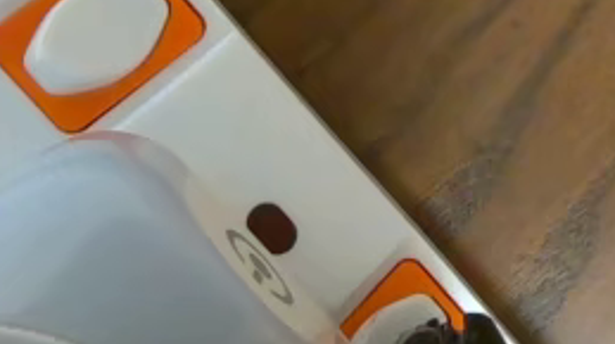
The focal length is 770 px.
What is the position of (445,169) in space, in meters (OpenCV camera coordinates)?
(0.022, 0.000, 0.121)

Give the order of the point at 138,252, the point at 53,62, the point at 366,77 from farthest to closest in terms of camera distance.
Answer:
1. the point at 366,77
2. the point at 53,62
3. the point at 138,252

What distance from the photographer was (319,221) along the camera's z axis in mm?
100

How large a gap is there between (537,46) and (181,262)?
74mm

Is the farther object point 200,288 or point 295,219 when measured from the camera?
point 295,219

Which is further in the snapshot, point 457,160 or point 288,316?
point 457,160

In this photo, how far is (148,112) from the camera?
0.315ft

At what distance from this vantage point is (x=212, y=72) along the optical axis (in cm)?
9.9

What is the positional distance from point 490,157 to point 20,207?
0.243 ft

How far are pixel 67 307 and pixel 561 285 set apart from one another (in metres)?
0.084

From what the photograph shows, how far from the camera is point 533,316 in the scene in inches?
4.88

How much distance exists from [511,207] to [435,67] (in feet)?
0.084

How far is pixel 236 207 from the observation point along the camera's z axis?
9.7 centimetres

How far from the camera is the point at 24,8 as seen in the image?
3.66 inches

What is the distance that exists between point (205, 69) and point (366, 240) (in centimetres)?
3.0

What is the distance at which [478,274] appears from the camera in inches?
4.84

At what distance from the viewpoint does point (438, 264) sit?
0.345 feet

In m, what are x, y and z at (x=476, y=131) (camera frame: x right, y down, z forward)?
(0.027, -0.006, 0.120)

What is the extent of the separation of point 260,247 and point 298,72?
3.3cm

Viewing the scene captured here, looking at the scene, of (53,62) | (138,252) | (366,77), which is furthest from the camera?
(366,77)

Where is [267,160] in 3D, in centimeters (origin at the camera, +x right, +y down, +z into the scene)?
(-0.5, -0.2, 9.9)

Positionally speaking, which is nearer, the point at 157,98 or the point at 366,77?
the point at 157,98

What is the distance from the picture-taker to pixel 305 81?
0.389 feet
